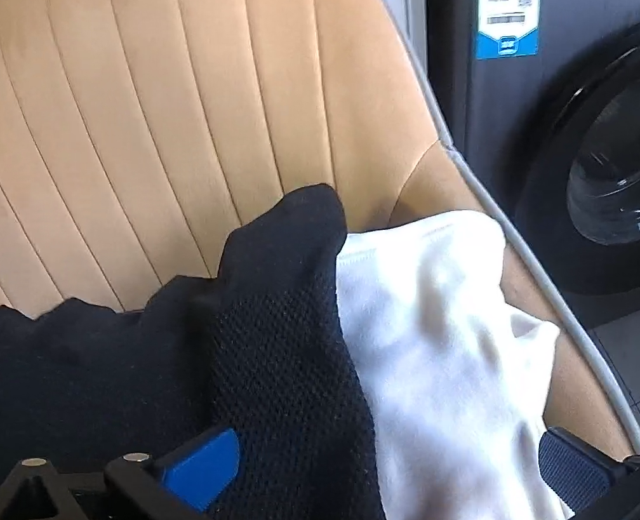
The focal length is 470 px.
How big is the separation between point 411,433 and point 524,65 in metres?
0.40

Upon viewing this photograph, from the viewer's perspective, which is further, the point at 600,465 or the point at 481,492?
the point at 481,492

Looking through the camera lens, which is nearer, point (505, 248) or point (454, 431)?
point (454, 431)

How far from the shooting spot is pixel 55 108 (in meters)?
0.32

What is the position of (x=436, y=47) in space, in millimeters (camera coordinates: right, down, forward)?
(107, -215, 428)

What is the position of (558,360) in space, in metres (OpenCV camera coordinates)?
(0.122, 0.050, 0.217)

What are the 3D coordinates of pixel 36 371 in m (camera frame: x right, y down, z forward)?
(-0.169, 0.057, 0.237)

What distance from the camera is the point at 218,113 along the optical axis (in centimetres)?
35.3

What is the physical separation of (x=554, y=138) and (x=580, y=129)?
0.127ft

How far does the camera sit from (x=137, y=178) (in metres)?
0.38

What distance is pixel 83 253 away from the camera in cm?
39.7

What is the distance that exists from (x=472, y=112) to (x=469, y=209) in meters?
0.21

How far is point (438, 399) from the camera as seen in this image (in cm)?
18.6

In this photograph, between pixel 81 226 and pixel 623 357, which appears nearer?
pixel 81 226

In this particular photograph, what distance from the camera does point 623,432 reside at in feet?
0.63

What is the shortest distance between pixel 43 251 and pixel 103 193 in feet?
0.26

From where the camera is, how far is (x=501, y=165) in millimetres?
497

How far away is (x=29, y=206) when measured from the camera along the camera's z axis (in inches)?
13.83

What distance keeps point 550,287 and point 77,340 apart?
0.28 meters

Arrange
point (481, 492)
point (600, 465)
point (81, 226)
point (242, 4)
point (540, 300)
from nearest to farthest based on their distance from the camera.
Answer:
point (600, 465)
point (481, 492)
point (540, 300)
point (242, 4)
point (81, 226)

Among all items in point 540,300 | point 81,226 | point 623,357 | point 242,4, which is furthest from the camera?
point 623,357

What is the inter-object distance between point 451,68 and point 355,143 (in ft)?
0.53

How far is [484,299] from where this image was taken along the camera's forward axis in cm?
22.0
